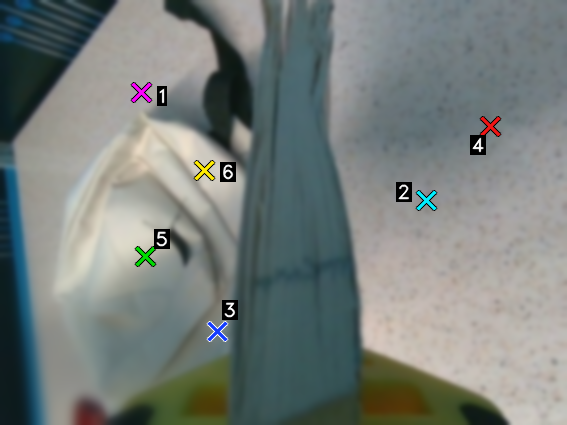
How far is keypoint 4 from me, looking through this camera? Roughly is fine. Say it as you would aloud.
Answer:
Two hundred sixty millimetres
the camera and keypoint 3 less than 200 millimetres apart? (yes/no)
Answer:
No
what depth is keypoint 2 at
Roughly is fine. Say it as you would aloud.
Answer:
Two hundred eighty-six millimetres
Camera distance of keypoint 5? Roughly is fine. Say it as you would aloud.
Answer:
Four hundred fourteen millimetres
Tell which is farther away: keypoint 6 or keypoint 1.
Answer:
Keypoint 1
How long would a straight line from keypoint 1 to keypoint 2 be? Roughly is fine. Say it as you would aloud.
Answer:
Three hundred ninety-nine millimetres
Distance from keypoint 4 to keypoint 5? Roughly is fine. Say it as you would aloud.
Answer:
Three hundred twenty-seven millimetres
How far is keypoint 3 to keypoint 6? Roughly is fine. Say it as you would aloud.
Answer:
One hundred forty-seven millimetres
